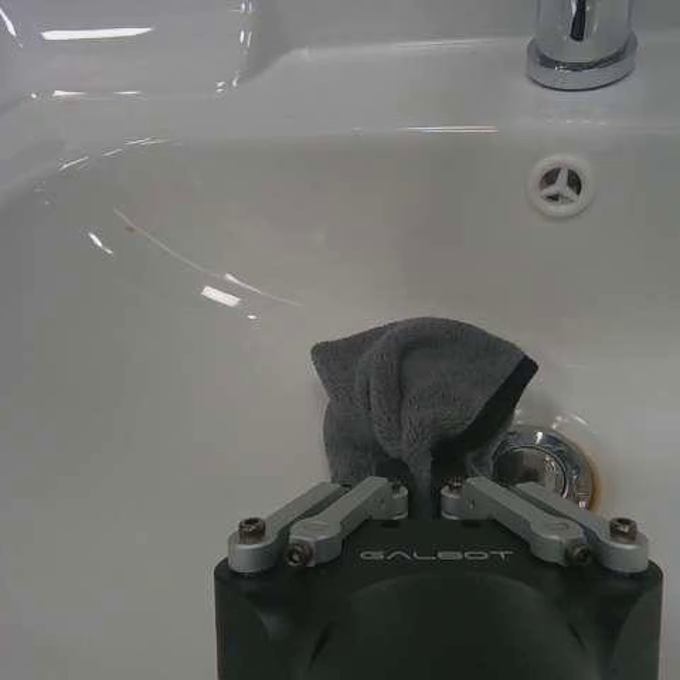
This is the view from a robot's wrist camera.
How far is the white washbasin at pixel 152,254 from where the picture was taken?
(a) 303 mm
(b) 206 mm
a
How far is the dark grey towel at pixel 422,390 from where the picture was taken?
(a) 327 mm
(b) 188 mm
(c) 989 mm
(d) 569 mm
b
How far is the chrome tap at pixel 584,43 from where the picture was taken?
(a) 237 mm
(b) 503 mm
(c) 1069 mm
a
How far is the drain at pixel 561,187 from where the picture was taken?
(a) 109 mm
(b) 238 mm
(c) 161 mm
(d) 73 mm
b
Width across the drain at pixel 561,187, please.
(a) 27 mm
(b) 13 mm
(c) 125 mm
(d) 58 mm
a
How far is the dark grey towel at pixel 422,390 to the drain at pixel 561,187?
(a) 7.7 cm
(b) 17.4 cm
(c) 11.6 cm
c
